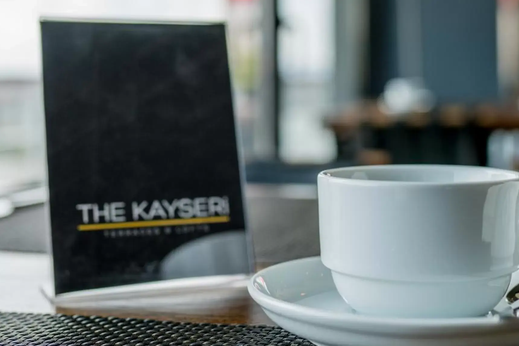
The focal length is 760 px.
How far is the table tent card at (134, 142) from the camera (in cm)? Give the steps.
Edge pixels: (142, 21), (142, 285)
Actual span ≈ 21.1 cm
Span in the image = 285 - 21 = 264 px
Depth = focal length × actual span / span in the image = 760 × 21.1 / 264 = 60.7 cm
